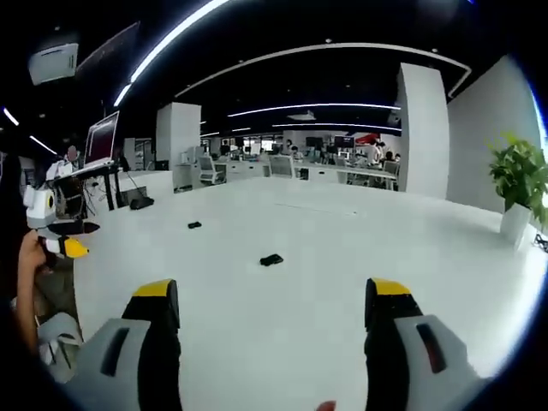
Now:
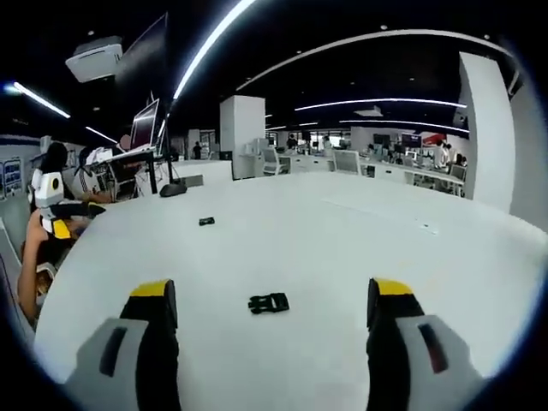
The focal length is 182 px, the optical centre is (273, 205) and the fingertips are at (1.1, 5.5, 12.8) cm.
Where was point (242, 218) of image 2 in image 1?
[219, 222]
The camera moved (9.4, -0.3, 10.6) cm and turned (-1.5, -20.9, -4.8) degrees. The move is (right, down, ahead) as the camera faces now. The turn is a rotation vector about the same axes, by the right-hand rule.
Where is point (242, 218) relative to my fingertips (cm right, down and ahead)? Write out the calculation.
Match in image 1: (219, 222)
Lens distortion: small
With the camera's turn undone = (219, 222) rotated by (1.5, 20.9, 4.8) degrees = (286, 215)
Parallax in x = 286 − 242 = 44 px
Pixels from centre = 286 − 273 = 13 px
Depth = (focal length × move right − pixels from centre × move ahead) / parallax = (182 × 9.4 − 13 × 10.6) / 44 = (1710.8 − 137.8) / 44 = 1573 / 44 = 35.8 cm
Right of the camera = (x − centre x) × depth / focal length = (242 − 273) × 35.8 / 182 = -6.1 cm
Down from the camera = (y − centre y) × depth / focal length = (218 − 205) × 35.8 / 182 = 2.6 cm
Offset = (right, down, depth) − fingertips = (-6.1, 2.6, 35.8) − (1.1, 5.5, 12.8) = (-7.2, -2.9, 23.0) cm
Between the fingers? no
